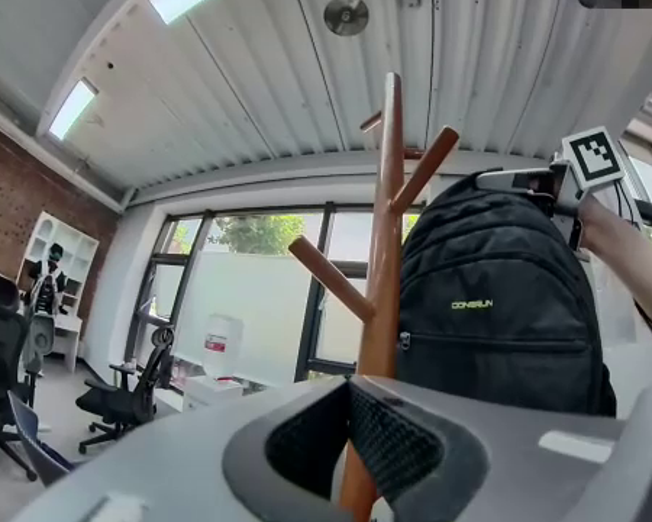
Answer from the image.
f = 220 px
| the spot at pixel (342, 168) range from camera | 197.6 cm |
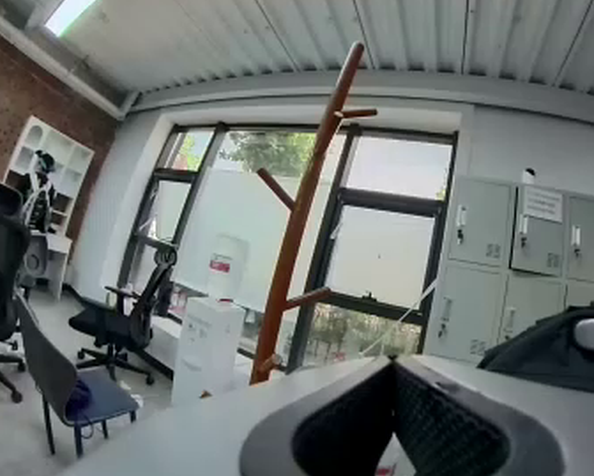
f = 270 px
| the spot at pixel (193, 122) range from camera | 356.9 cm |
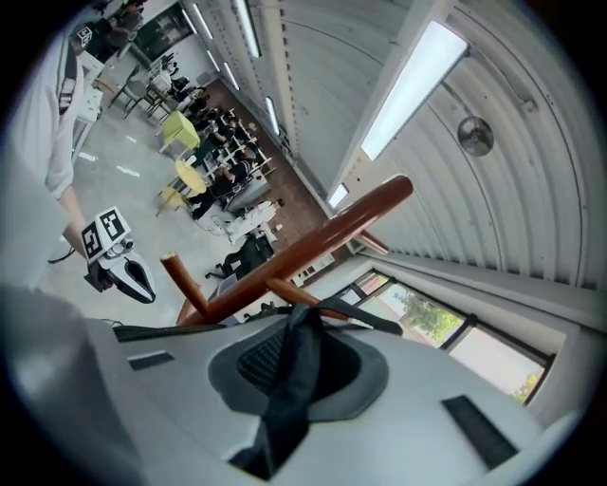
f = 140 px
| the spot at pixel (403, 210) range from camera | 180.7 cm |
